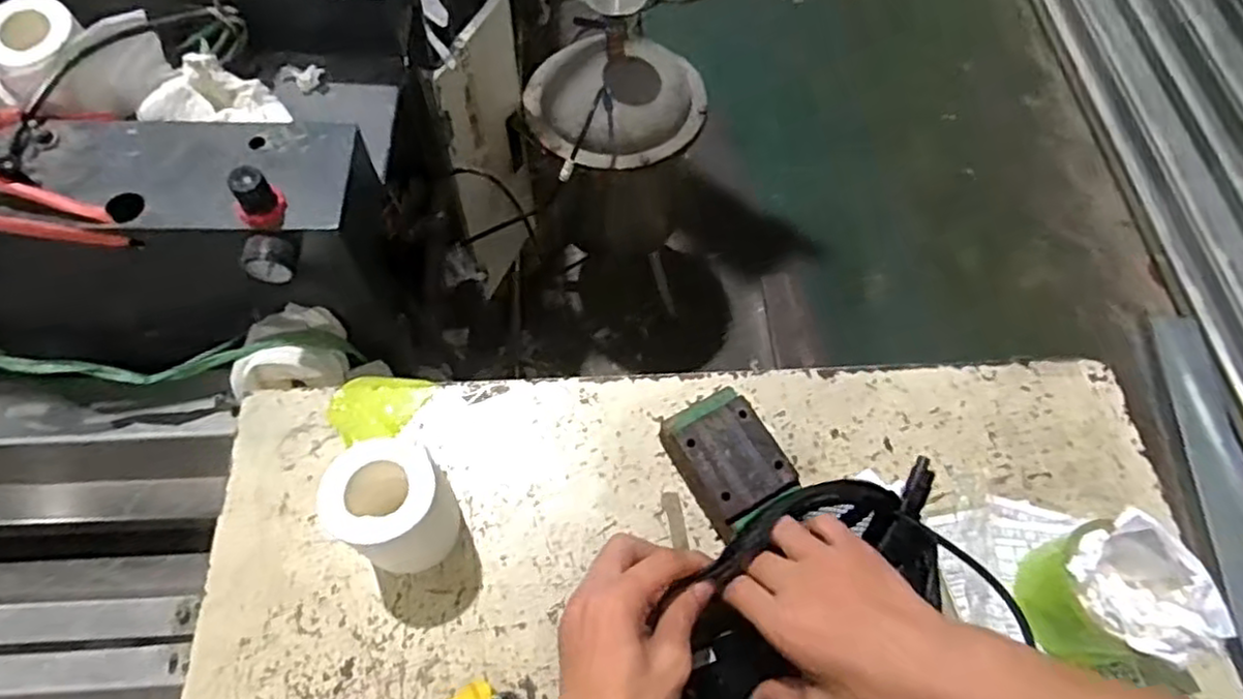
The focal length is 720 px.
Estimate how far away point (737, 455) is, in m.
0.569
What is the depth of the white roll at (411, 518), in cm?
54.1
